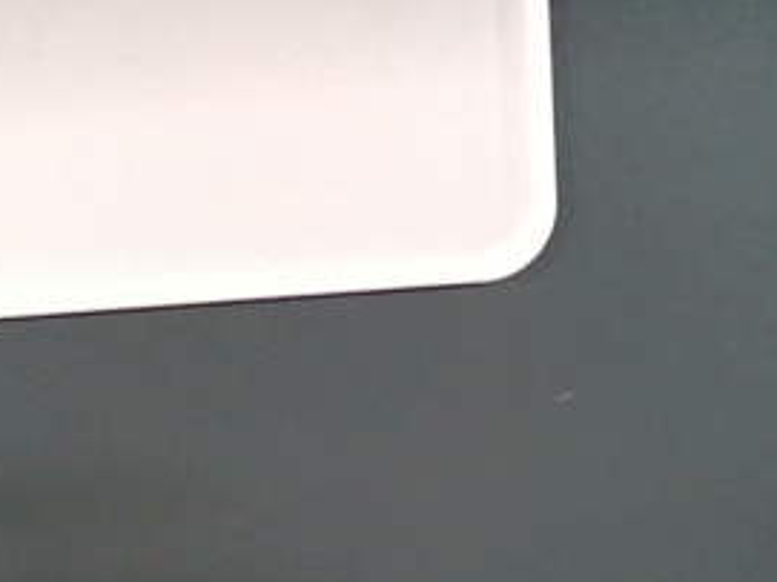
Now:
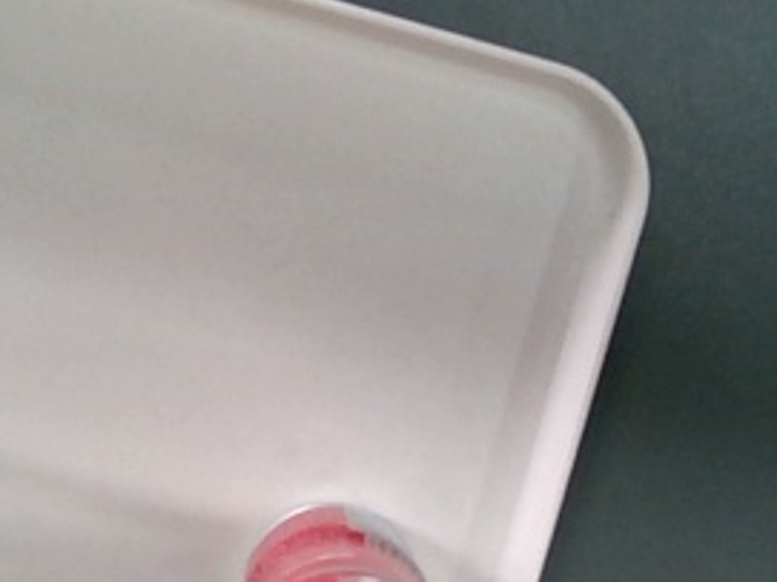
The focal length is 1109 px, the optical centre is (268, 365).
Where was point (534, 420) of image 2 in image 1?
out of view
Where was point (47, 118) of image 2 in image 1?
out of view
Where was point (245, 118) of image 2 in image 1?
out of view
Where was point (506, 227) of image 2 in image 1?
out of view
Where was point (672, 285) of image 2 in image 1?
out of view
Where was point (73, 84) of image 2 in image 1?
out of view
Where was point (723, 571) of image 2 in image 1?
out of view
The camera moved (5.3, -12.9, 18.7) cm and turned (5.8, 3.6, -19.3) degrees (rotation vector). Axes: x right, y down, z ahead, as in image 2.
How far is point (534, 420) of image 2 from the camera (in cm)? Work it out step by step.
Match in image 1: out of view, so can't triangulate
Depth by eye ≈ 31.9 cm
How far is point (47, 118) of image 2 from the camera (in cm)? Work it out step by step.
Match in image 1: out of view, so can't triangulate
Depth by eye ≈ 30.9 cm
